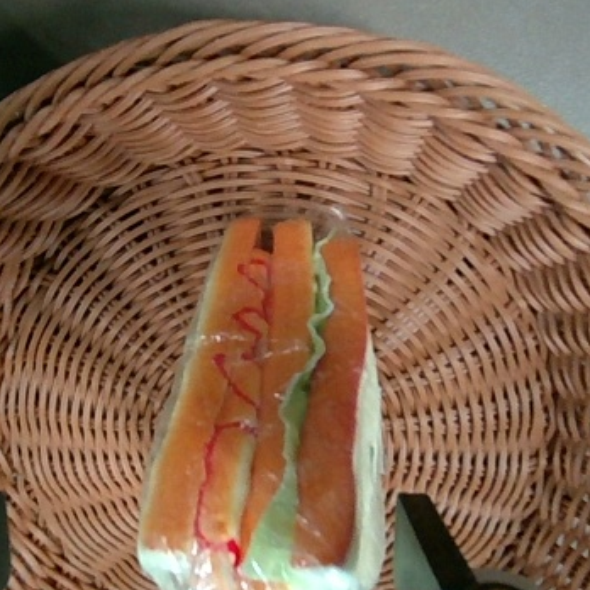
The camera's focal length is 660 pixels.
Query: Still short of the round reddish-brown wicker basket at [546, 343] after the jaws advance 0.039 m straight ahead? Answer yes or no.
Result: Yes
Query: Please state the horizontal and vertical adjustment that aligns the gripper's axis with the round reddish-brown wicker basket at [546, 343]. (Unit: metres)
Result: 0.118 to the right, 0.022 up
